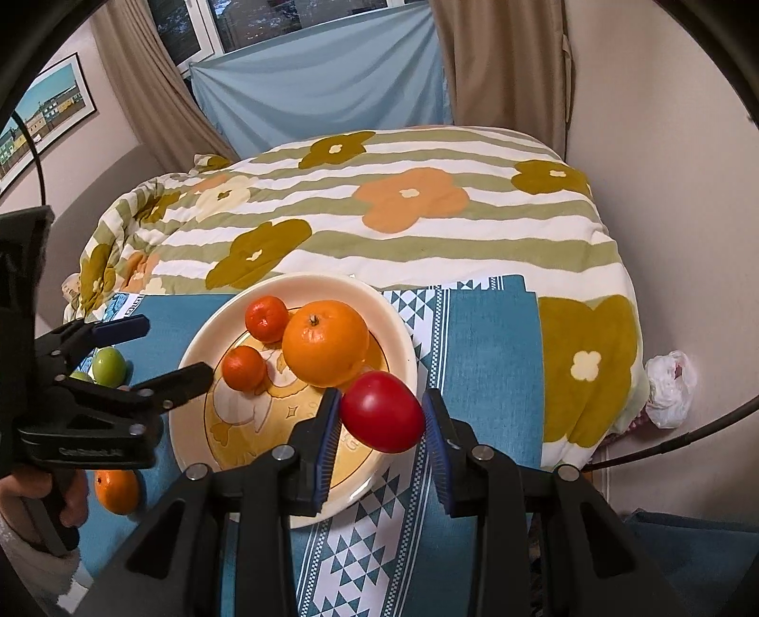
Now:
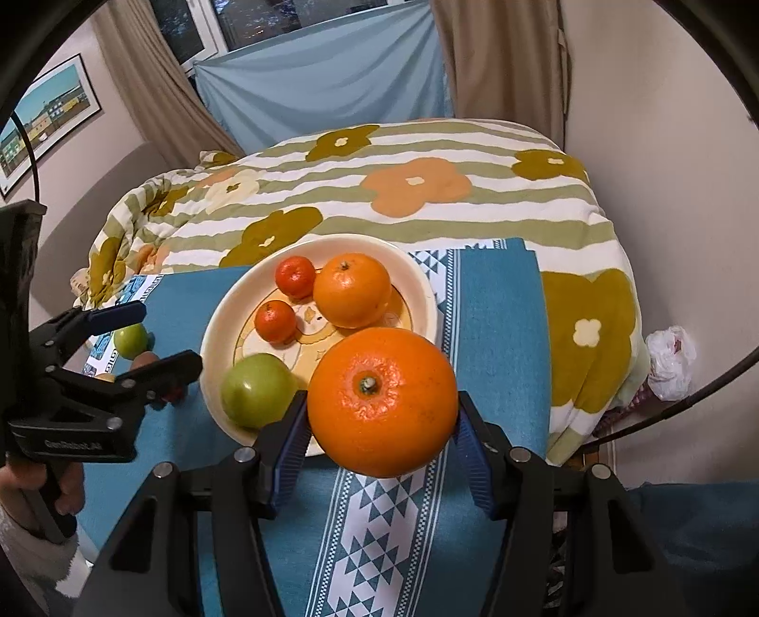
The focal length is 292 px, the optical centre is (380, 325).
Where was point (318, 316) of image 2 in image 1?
[289, 368]
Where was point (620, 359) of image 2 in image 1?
[619, 392]
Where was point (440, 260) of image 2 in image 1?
[427, 303]
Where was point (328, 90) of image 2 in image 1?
[325, 95]
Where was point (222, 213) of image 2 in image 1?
[212, 222]
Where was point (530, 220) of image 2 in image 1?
[530, 239]
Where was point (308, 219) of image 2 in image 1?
[296, 232]
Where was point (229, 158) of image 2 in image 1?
[223, 162]
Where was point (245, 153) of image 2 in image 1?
[239, 157]
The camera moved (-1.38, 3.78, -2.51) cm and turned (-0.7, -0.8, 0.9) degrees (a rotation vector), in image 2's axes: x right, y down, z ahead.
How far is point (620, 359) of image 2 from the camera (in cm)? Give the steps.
Same point in image 1: (619, 392)
Lens distortion: too large to triangulate
Estimated depth ≈ 34.5 cm
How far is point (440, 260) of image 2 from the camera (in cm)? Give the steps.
Same point in image 1: (427, 303)
Lens distortion: small
With the camera's turn undone = (427, 303) rotated by (0.7, 0.8, -0.9) degrees = (431, 299)
Shift in y = 299 − 260 = 39 px
Pixels from centre = 299 − 325 = -26 px
Depth = (focal length × move down − pixels from centre × move ahead) ÷ shift = (292 × 3.78 − (-26) × (-2.51)) ÷ 39 = (1103.76 − 65.26) ÷ 39 = 1038.5 ÷ 39 = 26.6 cm
